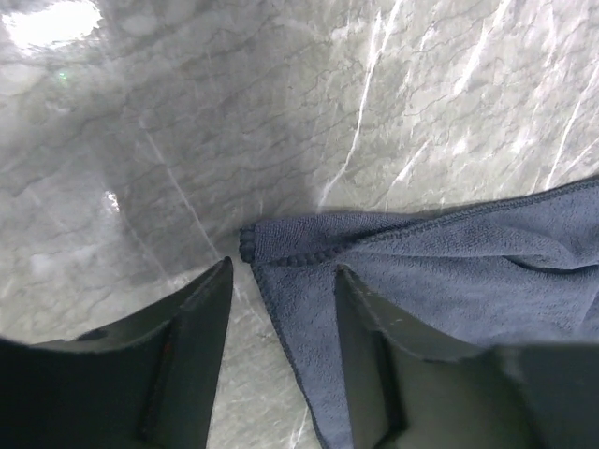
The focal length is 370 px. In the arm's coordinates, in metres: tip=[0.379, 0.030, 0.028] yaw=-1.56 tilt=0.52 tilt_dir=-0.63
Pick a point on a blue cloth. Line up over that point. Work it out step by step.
Blue cloth: pixel (502, 271)
Going straight down, the gripper lands at: (278, 261)
Gap right in the image ≈ 0.128 m
Gap up in the image ≈ -0.029 m
Image right, in the arm's axes = (cos(yaw), sin(yaw)) = (cos(-1.56), sin(-1.56)) = (0.011, -1.000)
Image up, in the arm's axes = (-sin(yaw), cos(yaw)) = (1.000, 0.011)
Move = gap right · image right + gap up · image up = 0.128 · (0.011, -1.000) + (-0.029) · (1.000, 0.011) = (-0.028, -0.128) m
New position = tip + move = (0.379, 0.030) + (-0.028, -0.128) = (0.351, -0.098) m
Length of the move = √((-0.028)² + (-0.128)²) = 0.131 m
Lined up to begin with (within 0.02 m)? 0.131 ≥ 0.02, so no
